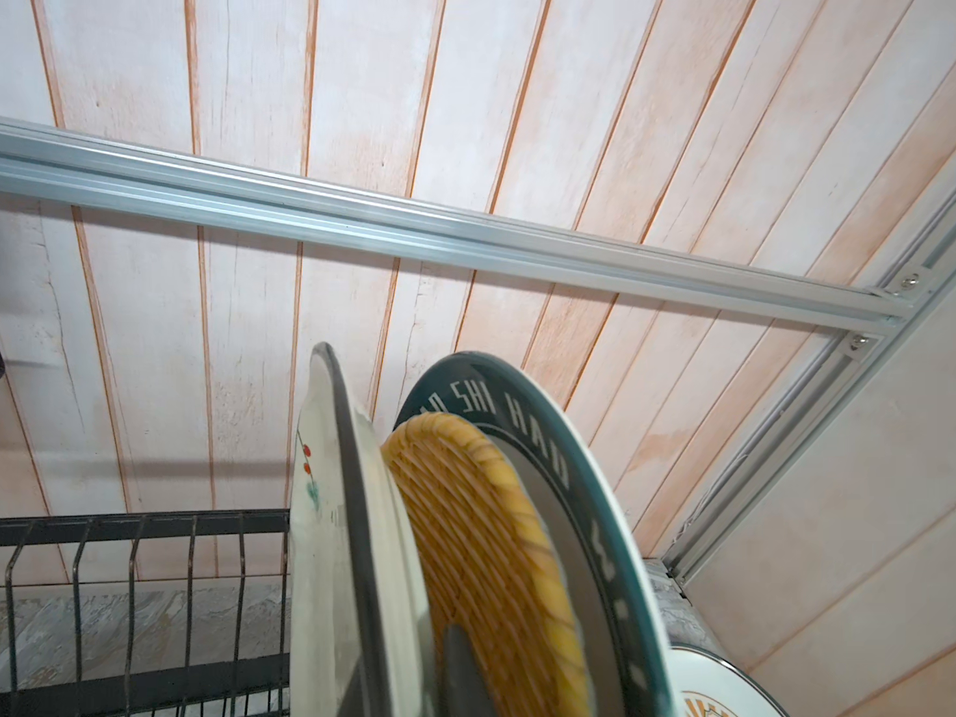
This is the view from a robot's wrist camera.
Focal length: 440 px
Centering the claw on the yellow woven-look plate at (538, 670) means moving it 0.027 metres right and 0.001 metres down.
